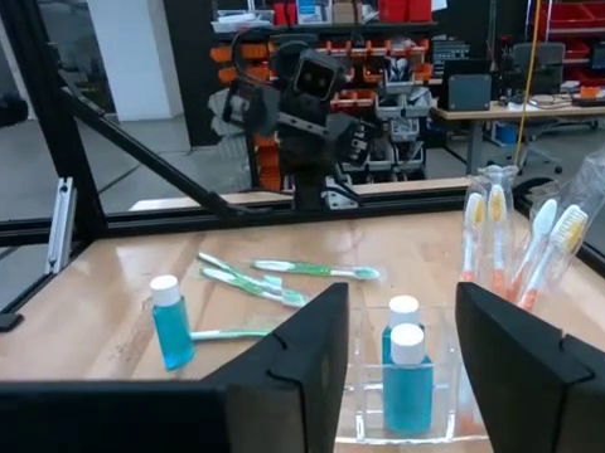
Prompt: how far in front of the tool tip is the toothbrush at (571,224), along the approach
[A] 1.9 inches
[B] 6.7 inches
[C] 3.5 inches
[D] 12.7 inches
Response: B

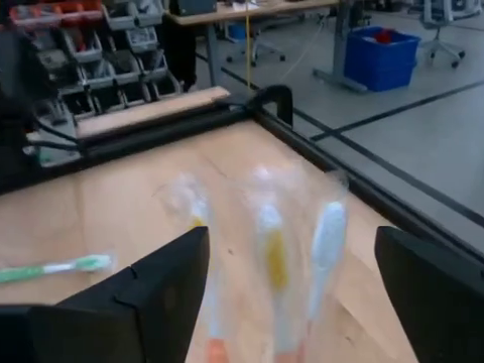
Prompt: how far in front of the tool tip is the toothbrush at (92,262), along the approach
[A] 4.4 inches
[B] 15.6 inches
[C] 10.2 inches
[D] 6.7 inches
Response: D

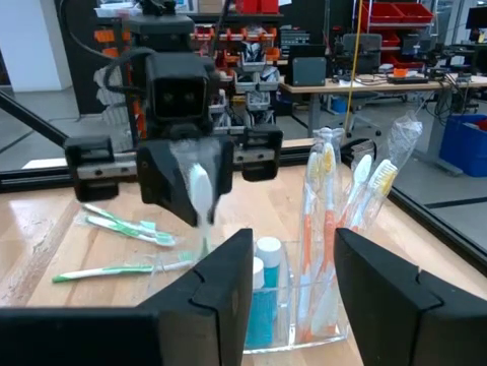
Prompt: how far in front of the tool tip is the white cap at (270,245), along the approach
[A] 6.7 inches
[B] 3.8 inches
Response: A

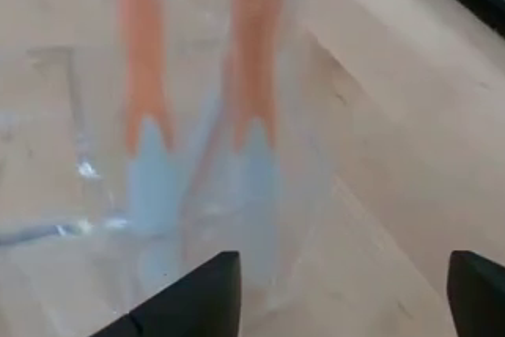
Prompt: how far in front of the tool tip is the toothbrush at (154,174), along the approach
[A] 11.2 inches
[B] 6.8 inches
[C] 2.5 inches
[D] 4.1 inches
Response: D

